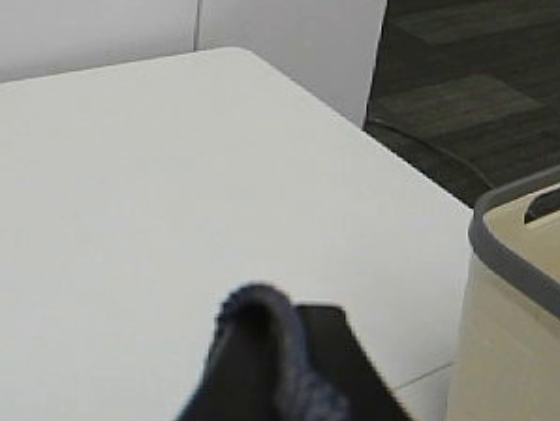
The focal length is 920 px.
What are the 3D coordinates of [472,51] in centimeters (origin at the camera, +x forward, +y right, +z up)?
(310.4, 65.2, 53.7)

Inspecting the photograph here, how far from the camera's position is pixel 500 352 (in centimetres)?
56.2

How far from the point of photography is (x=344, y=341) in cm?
10.8

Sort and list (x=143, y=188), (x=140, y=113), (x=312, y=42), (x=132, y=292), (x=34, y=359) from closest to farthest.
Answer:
(x=34, y=359)
(x=132, y=292)
(x=143, y=188)
(x=140, y=113)
(x=312, y=42)

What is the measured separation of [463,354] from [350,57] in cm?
95.0

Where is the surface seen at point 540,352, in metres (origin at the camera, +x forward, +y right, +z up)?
(0.536, 0.147, -0.080)

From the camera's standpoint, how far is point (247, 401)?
0.094 m

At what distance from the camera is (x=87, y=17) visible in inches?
44.57

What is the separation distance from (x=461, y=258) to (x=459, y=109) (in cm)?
192.3

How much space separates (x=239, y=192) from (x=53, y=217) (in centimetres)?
18.4

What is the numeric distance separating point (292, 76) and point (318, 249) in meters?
0.595

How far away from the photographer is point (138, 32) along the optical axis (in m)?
1.191

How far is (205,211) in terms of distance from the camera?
89.9cm

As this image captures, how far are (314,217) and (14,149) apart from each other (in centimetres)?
32.1

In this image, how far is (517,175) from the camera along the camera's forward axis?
8.012 feet

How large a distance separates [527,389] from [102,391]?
1.009ft

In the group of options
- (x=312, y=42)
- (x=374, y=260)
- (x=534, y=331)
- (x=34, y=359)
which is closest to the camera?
(x=534, y=331)

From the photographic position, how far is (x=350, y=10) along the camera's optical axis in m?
1.431

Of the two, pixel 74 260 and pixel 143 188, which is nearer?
pixel 74 260

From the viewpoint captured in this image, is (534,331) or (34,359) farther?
(34,359)

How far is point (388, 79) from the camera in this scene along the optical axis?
2862 millimetres

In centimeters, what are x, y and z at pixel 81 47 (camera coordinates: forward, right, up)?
(115.0, -24.8, 20.4)

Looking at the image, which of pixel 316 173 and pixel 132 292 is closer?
pixel 132 292
